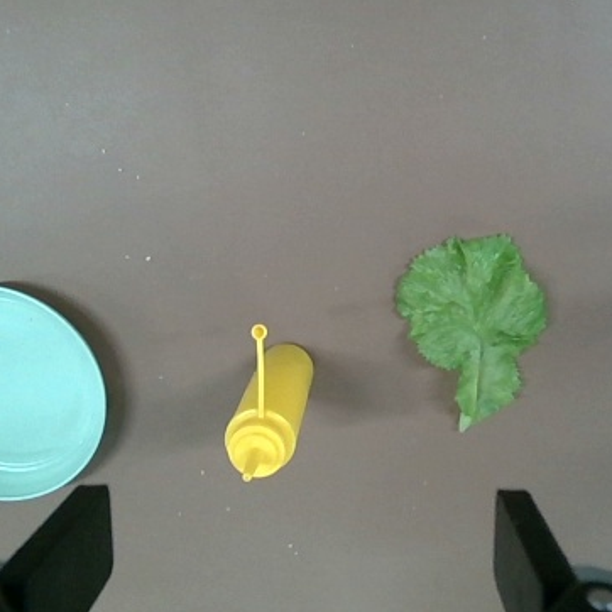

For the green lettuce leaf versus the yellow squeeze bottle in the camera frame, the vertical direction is up.
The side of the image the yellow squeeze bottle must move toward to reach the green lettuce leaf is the right.
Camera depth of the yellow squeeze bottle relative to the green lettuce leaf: closer.
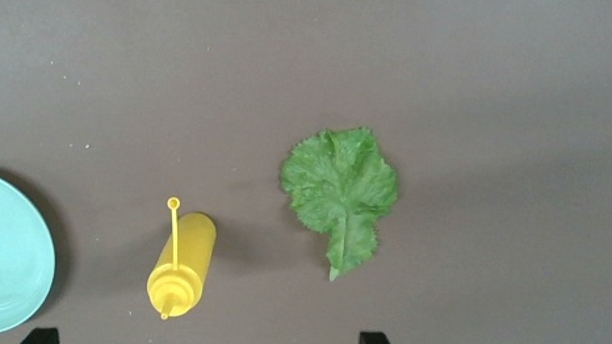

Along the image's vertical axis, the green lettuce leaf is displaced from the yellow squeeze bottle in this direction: up.
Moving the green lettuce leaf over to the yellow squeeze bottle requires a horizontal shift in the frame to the left.
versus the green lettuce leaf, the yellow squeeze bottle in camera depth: closer
